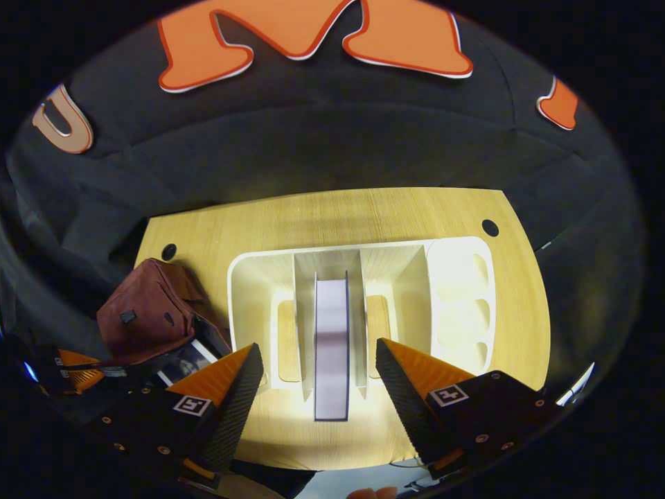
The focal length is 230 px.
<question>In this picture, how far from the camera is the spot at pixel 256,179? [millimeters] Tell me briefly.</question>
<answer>It's 423 mm away.</answer>
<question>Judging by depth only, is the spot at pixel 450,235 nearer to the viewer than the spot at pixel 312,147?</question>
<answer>no</answer>
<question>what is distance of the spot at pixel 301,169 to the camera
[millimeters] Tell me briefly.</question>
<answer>Approximately 402 mm.</answer>
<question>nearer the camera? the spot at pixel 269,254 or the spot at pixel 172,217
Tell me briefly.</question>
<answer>Looks like the spot at pixel 269,254.</answer>
